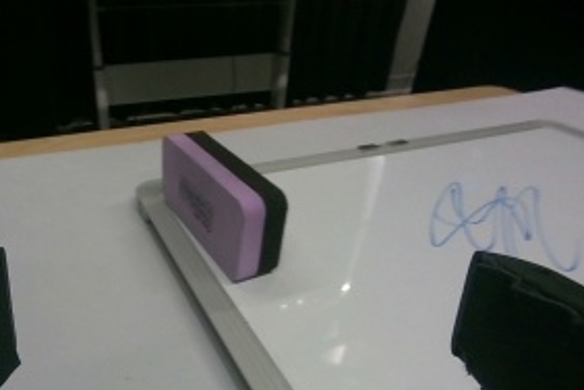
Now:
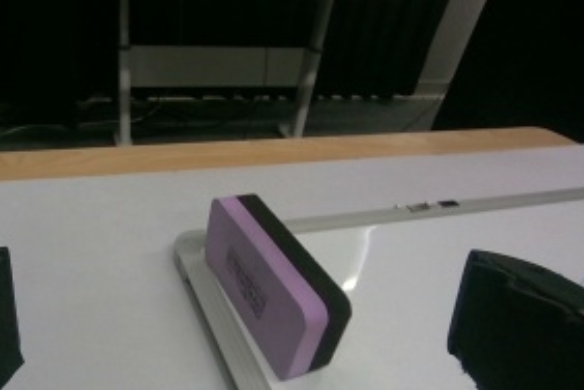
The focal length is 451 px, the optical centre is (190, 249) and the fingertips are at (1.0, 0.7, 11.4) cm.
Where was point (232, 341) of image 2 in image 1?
[191, 260]
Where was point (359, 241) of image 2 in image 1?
[312, 177]
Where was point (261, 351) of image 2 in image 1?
[216, 262]
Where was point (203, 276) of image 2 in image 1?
[163, 215]
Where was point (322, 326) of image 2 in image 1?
[260, 218]
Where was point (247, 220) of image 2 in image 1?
[193, 148]
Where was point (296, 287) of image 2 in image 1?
[235, 187]
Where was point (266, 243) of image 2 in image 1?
[209, 161]
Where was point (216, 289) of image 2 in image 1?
[175, 223]
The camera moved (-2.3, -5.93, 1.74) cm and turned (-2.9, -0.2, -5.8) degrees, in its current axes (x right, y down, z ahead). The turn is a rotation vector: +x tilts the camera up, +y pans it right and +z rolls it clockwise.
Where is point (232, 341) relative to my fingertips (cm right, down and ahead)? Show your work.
Match in image 1: (191, 260)
Lens distortion: small
Corrected for the turn = (191, 260) rotated by (2.9, 0.2, 5.8) degrees = (193, 237)
Disparity in y = 237 - 341 = -104 px
Pixels from centre = 237 - 249 = -12 px
Depth = (focal length * move down - pixels from centre * move ahead) / disparity = (451 * (-5.93) - (-12) * 1.74) / (-104) = (-2674.43 - (-20.88)) / (-104) = -2653.55 / (-104) = 25.5 cm
Right of the camera = (x - centre x) * depth / focal length = (232 - 190) * 25.5 / 451 = 2.4 cm
Down from the camera = (y - centre y) * depth / focal length = (341 - 249) * 25.5 / 451 = 5.2 cm
From the fingertips = (right, down, depth) - fingertips = (2.4, 5.2, 25.5) - (1.0, 0.7, 11.4) = (1.4, 4.5, 14.1) cm
Between the fingers? no
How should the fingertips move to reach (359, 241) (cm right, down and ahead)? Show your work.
Match in image 1: (312, 177)
Lens distortion: small
Corrected for the turn = (312, 177) rotated by (2.9, 0.2, 5.8) degrees = (323, 166)
Disparity in y = 166 - 241 = -75 px
Pixels from centre = 166 - 249 = -83 px
Depth = (focal length * move down - pixels from centre * move ahead) / disparity = (451 * (-5.93) - (-83) * 1.74) / (-75) = (-2674.43 - (-144.42)) / (-75) = -2530.01 / (-75) = 33.7 cm
Right of the camera = (x - centre x) * depth / focal length = (359 - 190) * 33.7 / 451 = 12.6 cm
Down from the camera = (y - centre y) * depth / focal length = (241 - 249) * 33.7 / 451 = -0.6 cm
From the fingertips = (right, down, depth) - fingertips = (12.6, -0.6, 33.7) - (1.0, 0.7, 11.4) = (11.6, -1.3, 22.3) cm
Between the fingers? no
